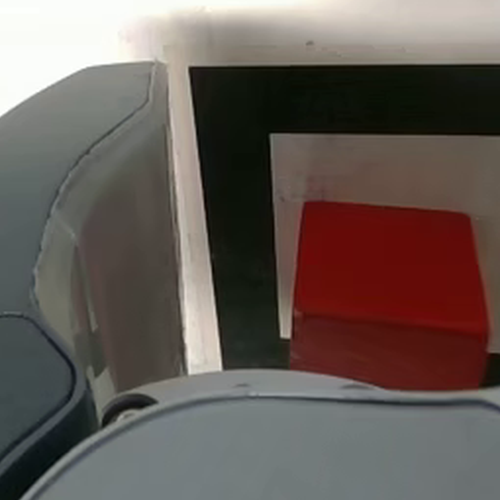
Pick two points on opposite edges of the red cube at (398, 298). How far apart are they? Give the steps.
Actual size: about 4.0 cm
Edge pixels: (294, 290), (486, 305)
Size in the image = sqrt((486 - 294)^2 + (305 - 290)^2) = 193 px
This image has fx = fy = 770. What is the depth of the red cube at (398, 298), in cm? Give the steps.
Depth = focal length * actual size / size in the image = 770 * 4.0 / 193 = 16.0 cm
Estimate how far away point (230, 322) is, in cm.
22.2
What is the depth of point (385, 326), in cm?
15.8
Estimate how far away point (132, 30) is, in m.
0.178
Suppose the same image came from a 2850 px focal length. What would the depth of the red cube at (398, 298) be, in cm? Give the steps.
Depth = focal length * actual size / size in the image = 2850 * 4.0 / 193 = 59.1 cm
